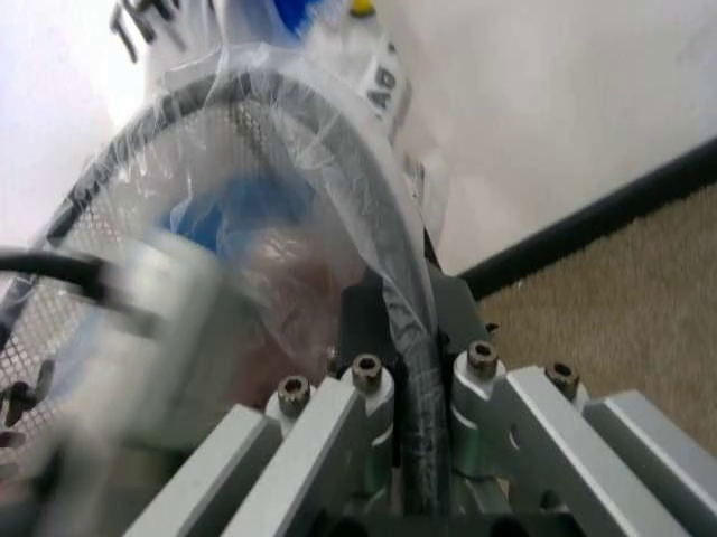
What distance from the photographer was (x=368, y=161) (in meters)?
0.105

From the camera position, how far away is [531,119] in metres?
0.382

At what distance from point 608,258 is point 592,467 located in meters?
0.483

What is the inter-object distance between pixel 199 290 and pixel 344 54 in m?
0.228

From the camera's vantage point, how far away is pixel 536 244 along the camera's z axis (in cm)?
47.2

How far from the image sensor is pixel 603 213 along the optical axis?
44.5 cm

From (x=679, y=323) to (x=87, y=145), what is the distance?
649 mm

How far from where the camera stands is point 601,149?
1.326ft

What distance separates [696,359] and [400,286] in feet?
1.413

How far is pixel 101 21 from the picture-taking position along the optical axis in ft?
1.057

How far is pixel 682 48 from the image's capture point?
0.348 m

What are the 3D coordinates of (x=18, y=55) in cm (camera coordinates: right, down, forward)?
(-31.0, -15.1, 33.3)

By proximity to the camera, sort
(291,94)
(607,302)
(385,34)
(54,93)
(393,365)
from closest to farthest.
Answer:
(393,365) < (291,94) < (385,34) < (54,93) < (607,302)

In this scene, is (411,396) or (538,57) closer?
(411,396)

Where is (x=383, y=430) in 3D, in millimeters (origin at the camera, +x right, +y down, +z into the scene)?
(7, 29, 89)

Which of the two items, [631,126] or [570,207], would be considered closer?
[631,126]

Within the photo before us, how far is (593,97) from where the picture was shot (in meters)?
0.372

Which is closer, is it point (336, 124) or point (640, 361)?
point (336, 124)

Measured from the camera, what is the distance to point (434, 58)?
0.347m

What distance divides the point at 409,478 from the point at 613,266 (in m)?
0.467

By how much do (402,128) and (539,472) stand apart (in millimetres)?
289

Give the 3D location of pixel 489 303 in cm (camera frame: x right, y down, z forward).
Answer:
(19.1, 3.3, 51.4)

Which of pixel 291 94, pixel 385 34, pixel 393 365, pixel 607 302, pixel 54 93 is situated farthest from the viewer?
pixel 607 302
